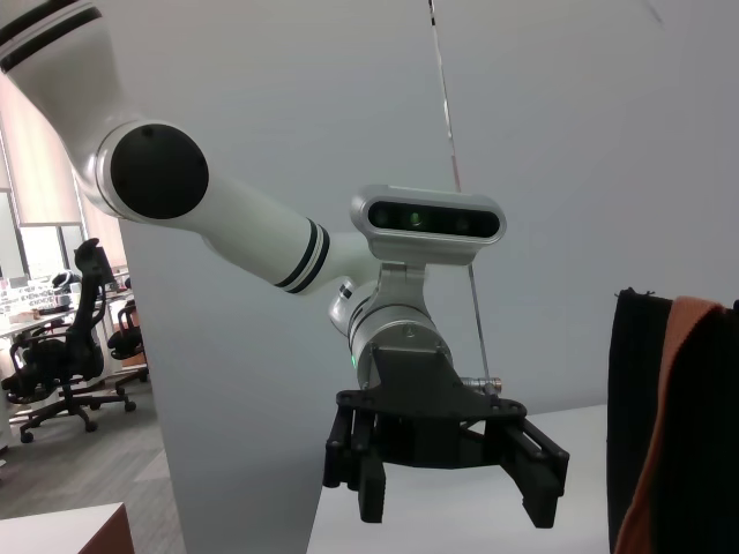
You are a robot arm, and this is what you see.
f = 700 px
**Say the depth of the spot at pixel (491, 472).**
It's about 26.4 inches away.

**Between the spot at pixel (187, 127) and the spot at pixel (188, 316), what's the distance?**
About 8.4 inches apart.

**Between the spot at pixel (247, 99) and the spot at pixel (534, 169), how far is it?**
Approximately 12.8 inches.

